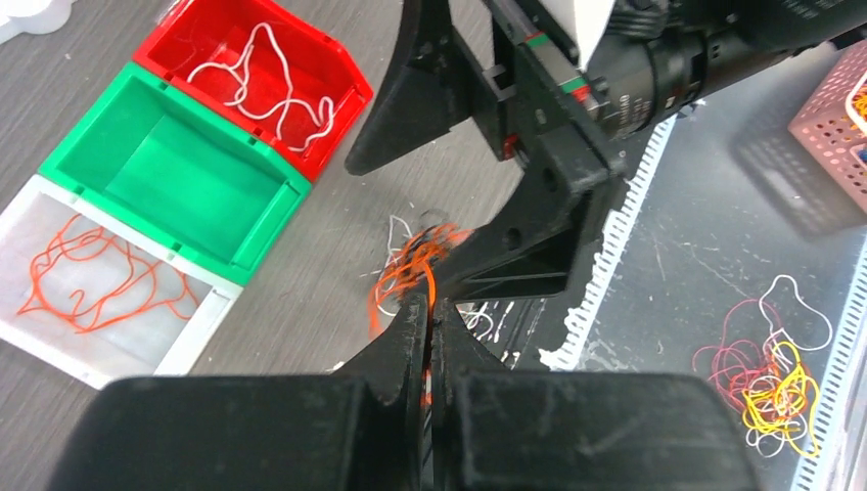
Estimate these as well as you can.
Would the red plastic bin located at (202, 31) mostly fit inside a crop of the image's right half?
no
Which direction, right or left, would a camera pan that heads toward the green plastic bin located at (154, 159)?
left
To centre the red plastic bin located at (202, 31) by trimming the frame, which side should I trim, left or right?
right
